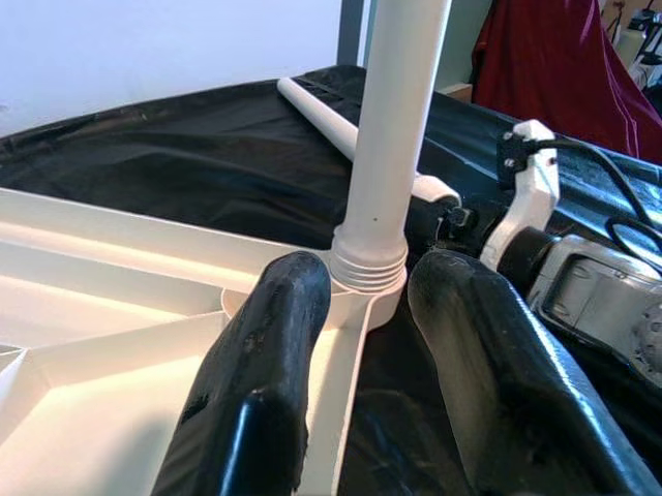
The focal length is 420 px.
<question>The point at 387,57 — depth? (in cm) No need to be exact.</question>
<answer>20 centimeters from the camera.</answer>
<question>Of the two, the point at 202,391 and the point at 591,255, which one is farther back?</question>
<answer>The point at 591,255.</answer>
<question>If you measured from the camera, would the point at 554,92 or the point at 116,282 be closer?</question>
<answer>Should be the point at 116,282.</answer>
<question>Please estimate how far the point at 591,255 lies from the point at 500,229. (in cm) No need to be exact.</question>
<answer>Around 5 centimeters.</answer>
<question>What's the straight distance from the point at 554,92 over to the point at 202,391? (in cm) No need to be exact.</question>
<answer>approx 104 centimeters</answer>
